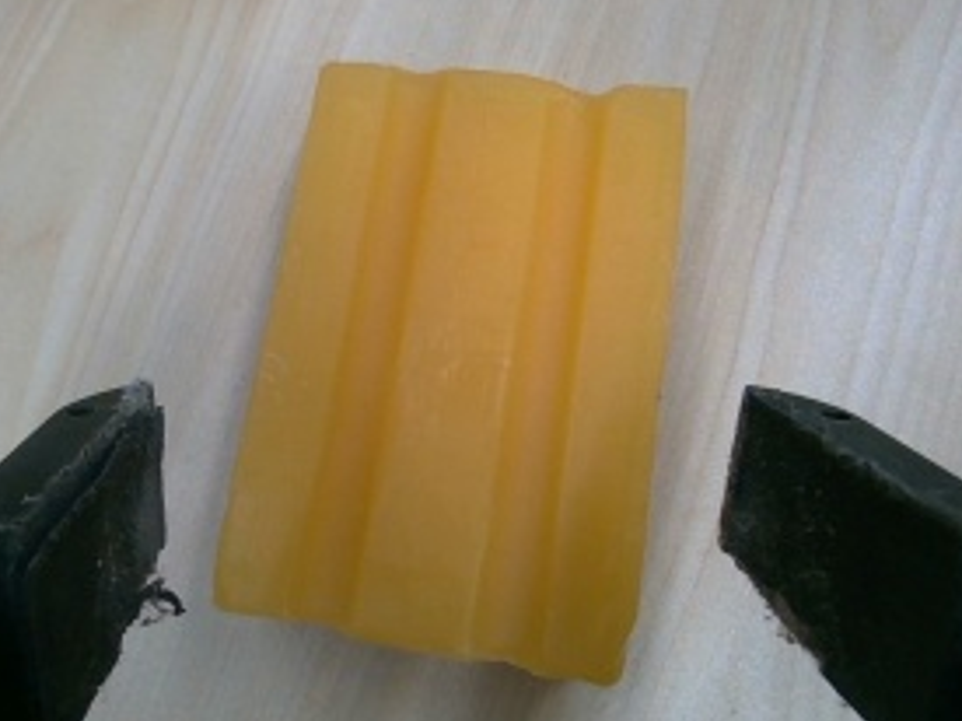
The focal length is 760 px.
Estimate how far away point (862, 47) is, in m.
0.167
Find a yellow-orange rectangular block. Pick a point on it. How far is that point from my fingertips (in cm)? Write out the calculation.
Where the fingertips would meet: pixel (442, 432), depth ≈ 11.4 cm
Yellow-orange rectangular block: pixel (460, 365), depth ≈ 13.2 cm
Forward = object depth - fingertip depth = 13.2 - 11.4 = 1.8 cm
Right of the fingertips ≈ 0.5 cm
Down from the fingertips ≈ -1.0 cm
Straight-line distance = √(forward² + right² + down²) = √(1.8² + 0.5² + (-1.0)²) = 2.1 cm
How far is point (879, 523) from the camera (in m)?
0.072
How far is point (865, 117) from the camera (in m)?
0.163
